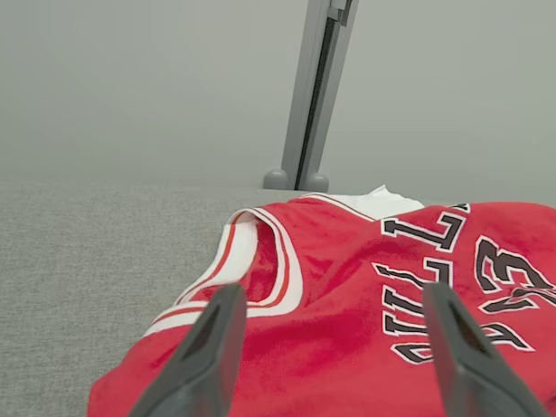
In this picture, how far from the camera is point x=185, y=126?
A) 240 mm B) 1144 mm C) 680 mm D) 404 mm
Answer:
C)
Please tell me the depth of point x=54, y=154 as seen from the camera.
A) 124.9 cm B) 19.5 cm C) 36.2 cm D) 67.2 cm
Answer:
D)
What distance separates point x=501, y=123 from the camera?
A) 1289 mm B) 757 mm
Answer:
B)
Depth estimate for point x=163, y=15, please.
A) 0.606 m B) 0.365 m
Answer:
A)
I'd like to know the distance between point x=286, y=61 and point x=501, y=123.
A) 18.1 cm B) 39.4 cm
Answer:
B)
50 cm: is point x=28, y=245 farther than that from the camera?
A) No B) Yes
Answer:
A)
